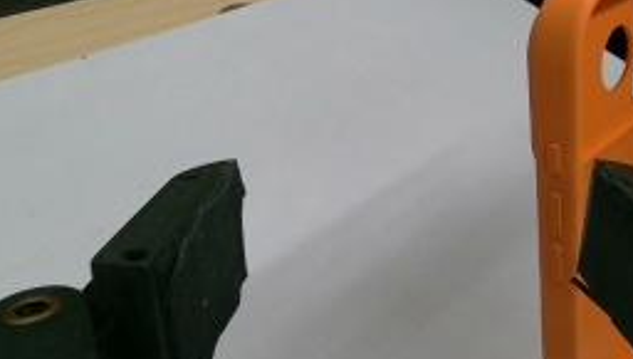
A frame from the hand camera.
From where the picture was taken, the spot at pixel [122, 53] is about 39.1 cm away.
The real-world distance between the spot at pixel [119, 172] and the spot at pixel [122, 53] is approximately 11.3 cm.
Of the spot at pixel [206, 251] and the spot at pixel [23, 154], the lower depth value goes to the spot at pixel [206, 251].
The spot at pixel [176, 73] is at a depth of 38.3 cm.
In this image, the depth of the spot at pixel [119, 172] is roughly 31.9 cm.
Seen from the camera, the spot at pixel [384, 137] lies at a depth of 36.4 cm.
From where the picture was taken, the spot at pixel [176, 159] is about 33.0 cm away.
